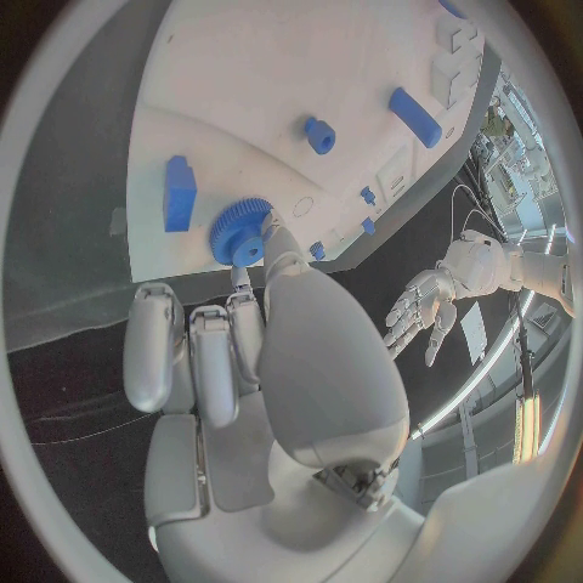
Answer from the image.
Length of the straight line joining the surface at (269, 112) and the surface at (296, 225)?
=> Approx. 5.0 inches
Find a blue block. Give the pixel, then the depth in inches. (Use "absent" if it's out of view.)
=> (179, 191), 2.2 inches
How much distance separates the camera from the surface at (214, 151)?
=> Approx. 2.9 inches
Point to a gear, then give the depth in inches. (Use "absent" if it's out of view.)
=> (242, 230), 4.7 inches
